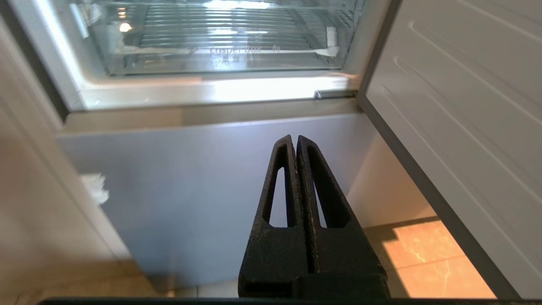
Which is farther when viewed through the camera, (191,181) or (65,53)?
(191,181)

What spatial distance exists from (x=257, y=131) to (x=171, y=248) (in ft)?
1.630

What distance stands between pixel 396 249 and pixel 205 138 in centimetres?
114.0

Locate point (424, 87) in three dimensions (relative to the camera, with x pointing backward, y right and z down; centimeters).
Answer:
(-38.3, 21.4, -9.0)

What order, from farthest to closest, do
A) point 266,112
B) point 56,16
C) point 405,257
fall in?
1. point 405,257
2. point 266,112
3. point 56,16

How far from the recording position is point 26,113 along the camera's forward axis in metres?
0.505

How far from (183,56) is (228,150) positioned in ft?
0.659

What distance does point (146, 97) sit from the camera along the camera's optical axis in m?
0.515

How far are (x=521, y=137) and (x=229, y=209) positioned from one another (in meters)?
0.606

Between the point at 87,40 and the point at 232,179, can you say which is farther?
the point at 232,179

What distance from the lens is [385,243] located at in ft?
4.239

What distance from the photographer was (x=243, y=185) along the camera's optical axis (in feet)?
2.183

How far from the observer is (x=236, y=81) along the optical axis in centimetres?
53.9

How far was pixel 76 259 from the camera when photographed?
2.866 ft

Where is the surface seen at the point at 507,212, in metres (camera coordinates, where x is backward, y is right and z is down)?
(-0.282, 0.245, 0.064)

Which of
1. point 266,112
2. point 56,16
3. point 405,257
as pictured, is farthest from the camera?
point 405,257

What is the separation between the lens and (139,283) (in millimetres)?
1025

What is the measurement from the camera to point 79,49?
0.440 meters

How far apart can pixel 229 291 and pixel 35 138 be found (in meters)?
0.816

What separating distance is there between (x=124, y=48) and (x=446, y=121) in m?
0.516

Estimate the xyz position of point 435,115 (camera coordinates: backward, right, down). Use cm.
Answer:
(-36.7, 22.0, -4.9)

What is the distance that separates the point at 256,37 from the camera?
548 millimetres

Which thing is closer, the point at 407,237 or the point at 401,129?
the point at 401,129
